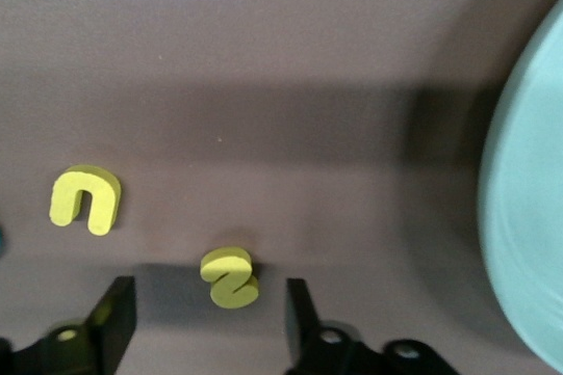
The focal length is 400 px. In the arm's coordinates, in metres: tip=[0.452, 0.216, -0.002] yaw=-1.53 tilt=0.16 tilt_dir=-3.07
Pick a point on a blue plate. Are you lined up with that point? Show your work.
Blue plate: at (525, 173)
Spot straight below the gripper: (213, 298)
Gap right in the picture ~ 0.117 m
Gap up in the picture ~ 0.053 m
Picture right, in the arm's axes = (cos(yaw), sin(yaw)) = (cos(-1.53), sin(-1.53)) = (0.041, -0.999)
Picture up, in the arm's axes = (-sin(yaw), cos(yaw)) = (0.999, 0.041)
Move = gap right * picture right + gap up * picture up = 0.117 * (0.041, -0.999) + 0.053 * (0.999, 0.041) = (0.058, -0.115) m
Target = tip + move = (0.452, 0.216) + (0.058, -0.115) = (0.510, 0.101) m
Distance to move = sqrt(0.058**2 + (-0.115)**2) = 0.129 m
Lined up (within 0.02 m)? 0.129 >= 0.02, so no
